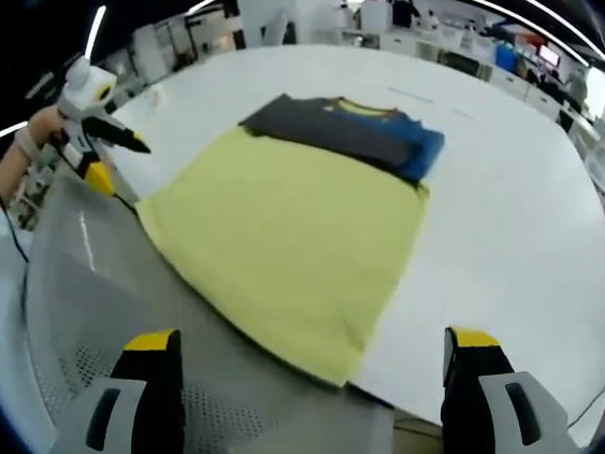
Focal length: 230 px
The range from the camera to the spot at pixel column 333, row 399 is 14 centimeters.
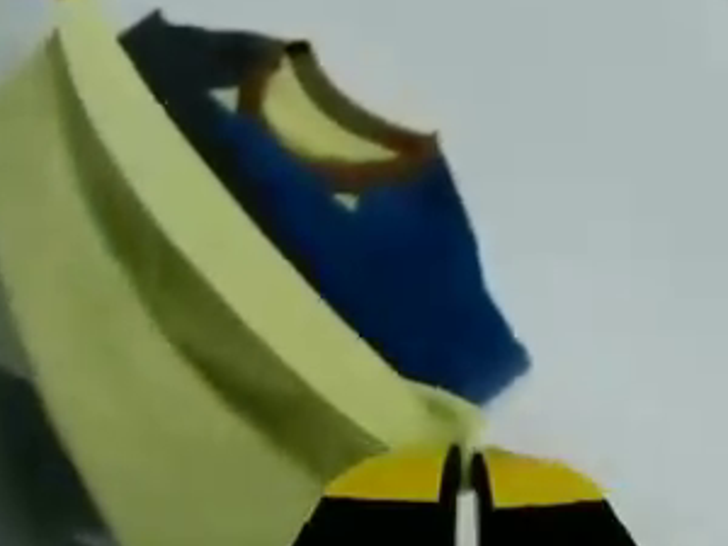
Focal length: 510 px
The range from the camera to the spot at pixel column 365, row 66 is 30 centimeters.
